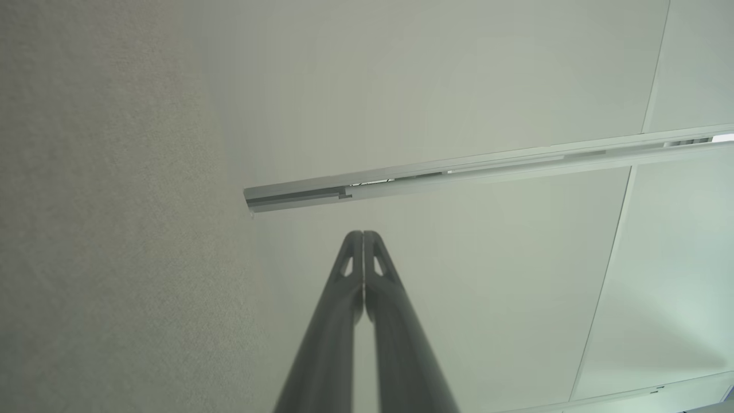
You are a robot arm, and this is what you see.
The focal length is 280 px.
Question: Need depth of point (x=540, y=376) from the camera. Report lengths in inches. A rough figure will do.
Answer: 36 in

Question: depth of point (x=554, y=98)
Report lengths in inches. A rough figure will do.
Answer: 22 in

Question: Guess how far point (x=599, y=155) is from the lens. Report lengths in inches. A rough figure will do.
Answer: 24 in

Question: Camera distance of point (x=336, y=182)? Report lengths in inches. A rough figure will do.
Answer: 26 in

Question: i need the depth for point (x=642, y=168)
Report lengths in inches. A rough figure will do.
Answer: 25 in

